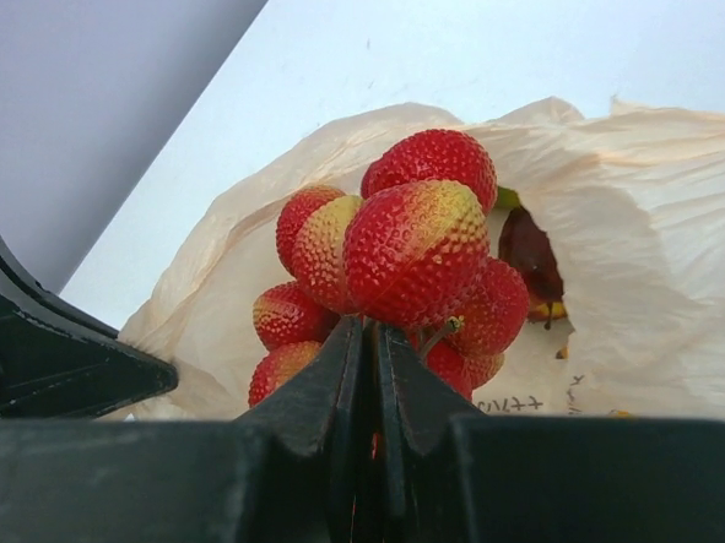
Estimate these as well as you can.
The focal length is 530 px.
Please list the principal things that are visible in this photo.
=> Lychees, plastic bag, black gripper, white surface
What's the distance from my viewpoint to the spot at (337, 112)? Use a full sentence.
=> The distance from the camera to the spot at (337, 112) is 579 mm.
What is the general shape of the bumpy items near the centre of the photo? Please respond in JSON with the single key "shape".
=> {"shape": "round"}
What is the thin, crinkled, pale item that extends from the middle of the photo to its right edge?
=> A plastic bag
I want to know how far the spot at (623, 129) is from the camera. Use a full sentence.
=> The distance between the lens and the spot at (623, 129) is 211 mm.
What's the camera depth reading for the spot at (228, 69)? Use a full sentence.
=> The camera is separated from the spot at (228, 69) by 681 mm.
The spot at (691, 291) and the dark maroon fruit at (531, 249): how much farther off is the second one? Use a full sentence.
=> Subtracting the depth of the spot at (691, 291) from that of the dark maroon fruit at (531, 249) gives 167 mm.
